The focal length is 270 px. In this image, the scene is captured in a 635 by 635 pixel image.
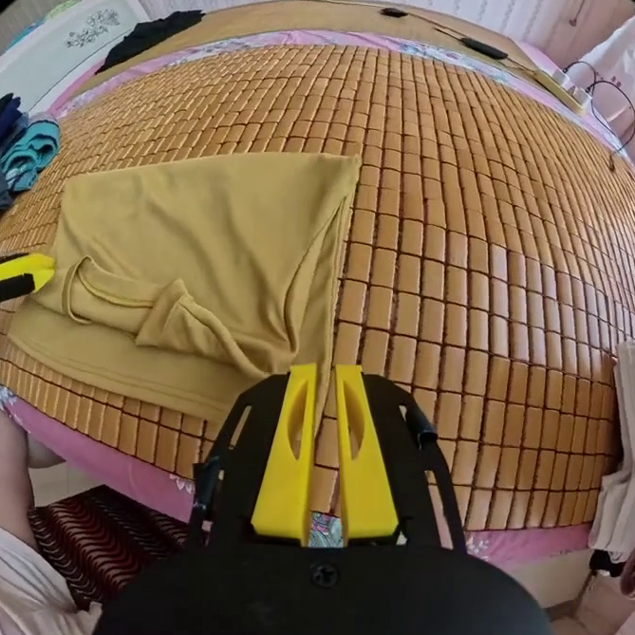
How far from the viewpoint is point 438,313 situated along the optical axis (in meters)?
0.259

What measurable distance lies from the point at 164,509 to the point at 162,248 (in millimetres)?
314

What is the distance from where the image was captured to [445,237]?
0.288 meters

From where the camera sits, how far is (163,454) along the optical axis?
227 mm

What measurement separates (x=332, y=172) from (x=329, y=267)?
0.135 metres

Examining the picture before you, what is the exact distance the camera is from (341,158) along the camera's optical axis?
0.321 metres

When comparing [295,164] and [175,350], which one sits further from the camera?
[295,164]

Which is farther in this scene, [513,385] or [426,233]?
[426,233]

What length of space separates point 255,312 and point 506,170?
435mm

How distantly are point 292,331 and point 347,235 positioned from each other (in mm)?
125

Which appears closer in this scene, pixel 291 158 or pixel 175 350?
pixel 175 350

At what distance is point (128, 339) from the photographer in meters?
0.269

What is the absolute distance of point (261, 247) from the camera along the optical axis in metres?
0.293

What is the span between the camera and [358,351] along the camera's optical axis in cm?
25.2

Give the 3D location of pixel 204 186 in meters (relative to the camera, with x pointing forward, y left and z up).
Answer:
(0.332, 0.153, 0.184)

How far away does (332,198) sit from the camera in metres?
0.302

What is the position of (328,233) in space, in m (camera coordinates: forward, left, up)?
(0.293, -0.012, 0.094)

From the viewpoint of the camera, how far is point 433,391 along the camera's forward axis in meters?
0.237

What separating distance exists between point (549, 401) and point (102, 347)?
21.13 inches

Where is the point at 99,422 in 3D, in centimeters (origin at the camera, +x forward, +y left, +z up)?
(24.1, 26.7, -11.3)

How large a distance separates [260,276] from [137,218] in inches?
9.12
